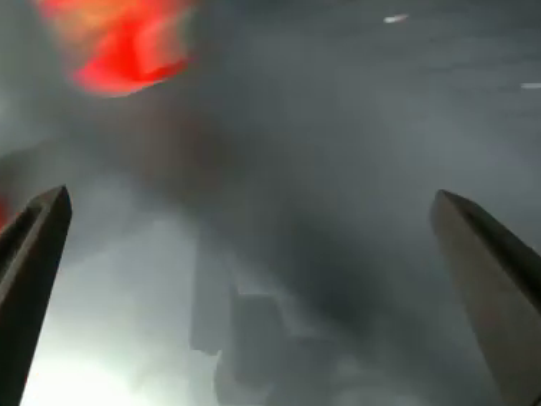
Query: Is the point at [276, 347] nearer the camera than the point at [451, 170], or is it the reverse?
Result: point at [276, 347]
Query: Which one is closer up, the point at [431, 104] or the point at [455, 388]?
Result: point at [455, 388]
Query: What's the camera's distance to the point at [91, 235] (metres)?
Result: 0.25
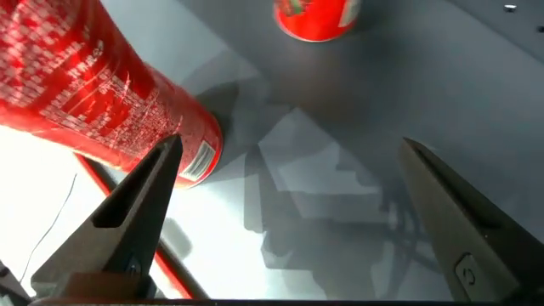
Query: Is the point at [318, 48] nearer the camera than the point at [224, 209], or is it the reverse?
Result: point at [224, 209]
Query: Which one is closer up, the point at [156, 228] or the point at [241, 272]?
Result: point at [156, 228]
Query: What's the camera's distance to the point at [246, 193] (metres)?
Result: 0.20
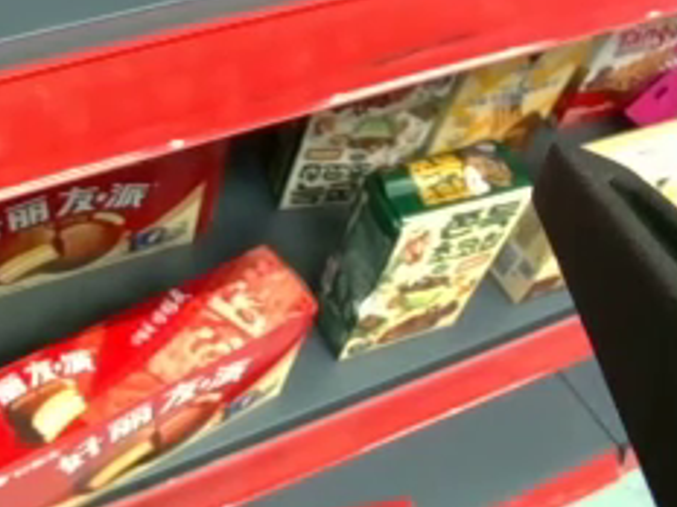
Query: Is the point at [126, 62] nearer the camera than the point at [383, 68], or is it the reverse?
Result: point at [126, 62]
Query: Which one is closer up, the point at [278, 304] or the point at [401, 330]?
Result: point at [278, 304]
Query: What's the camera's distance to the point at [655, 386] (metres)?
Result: 0.11
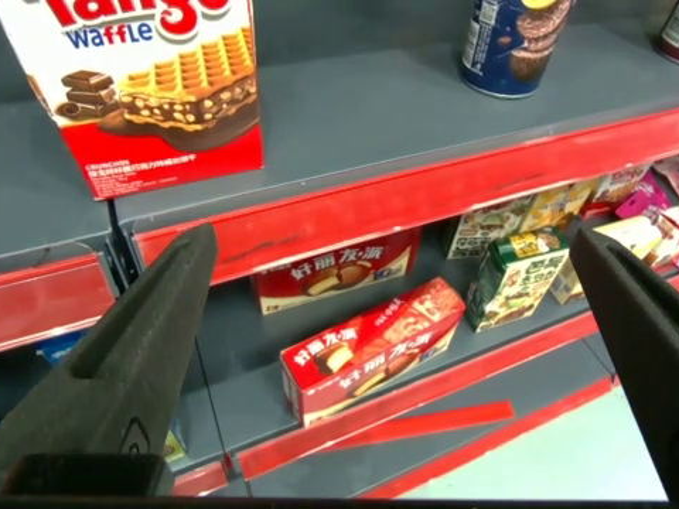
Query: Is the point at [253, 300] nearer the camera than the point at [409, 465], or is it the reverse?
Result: point at [253, 300]
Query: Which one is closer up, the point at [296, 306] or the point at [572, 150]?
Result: point at [572, 150]
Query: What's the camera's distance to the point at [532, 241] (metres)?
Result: 0.53
